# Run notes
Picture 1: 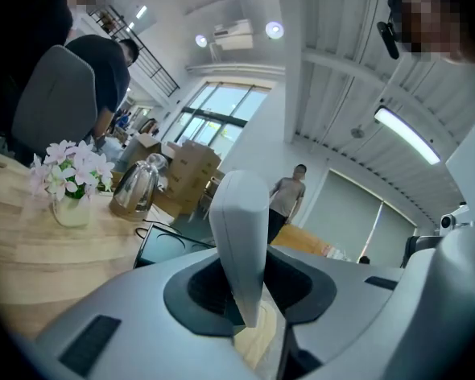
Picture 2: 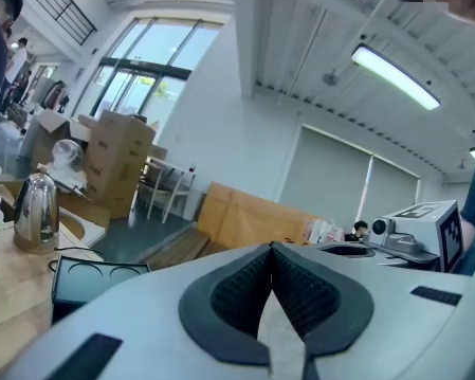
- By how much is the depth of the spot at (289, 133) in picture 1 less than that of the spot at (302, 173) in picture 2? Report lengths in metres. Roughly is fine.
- 0.4m
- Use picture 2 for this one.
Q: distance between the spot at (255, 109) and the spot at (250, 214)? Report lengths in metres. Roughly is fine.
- roughly 1.8m
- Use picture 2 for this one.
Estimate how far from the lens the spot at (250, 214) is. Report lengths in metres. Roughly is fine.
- roughly 2.5m
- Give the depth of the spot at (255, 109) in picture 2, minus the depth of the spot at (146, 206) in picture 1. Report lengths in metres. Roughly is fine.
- 2.2m
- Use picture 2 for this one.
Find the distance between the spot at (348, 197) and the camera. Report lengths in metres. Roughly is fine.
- roughly 2.7m
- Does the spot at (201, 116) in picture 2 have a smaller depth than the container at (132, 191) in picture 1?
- no
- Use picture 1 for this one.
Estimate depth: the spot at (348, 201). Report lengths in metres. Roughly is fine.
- roughly 2.1m
